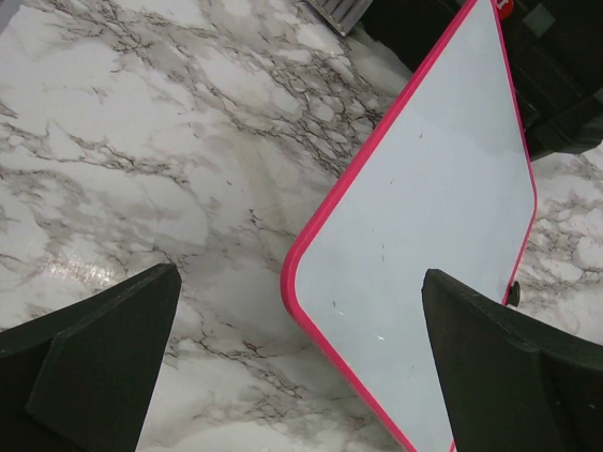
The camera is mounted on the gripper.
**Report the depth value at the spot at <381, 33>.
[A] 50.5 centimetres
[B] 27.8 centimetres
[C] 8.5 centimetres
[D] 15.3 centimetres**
[A]

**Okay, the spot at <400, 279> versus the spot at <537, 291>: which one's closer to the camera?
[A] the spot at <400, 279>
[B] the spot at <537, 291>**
[A]

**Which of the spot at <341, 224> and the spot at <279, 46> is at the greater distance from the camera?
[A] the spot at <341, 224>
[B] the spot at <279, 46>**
[B]

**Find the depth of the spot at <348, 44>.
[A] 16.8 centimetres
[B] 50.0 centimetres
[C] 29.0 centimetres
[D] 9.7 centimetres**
[B]

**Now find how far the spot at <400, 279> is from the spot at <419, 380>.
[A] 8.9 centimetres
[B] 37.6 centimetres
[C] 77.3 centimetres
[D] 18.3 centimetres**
[A]

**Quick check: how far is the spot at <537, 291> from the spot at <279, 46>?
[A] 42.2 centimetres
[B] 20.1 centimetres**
[A]

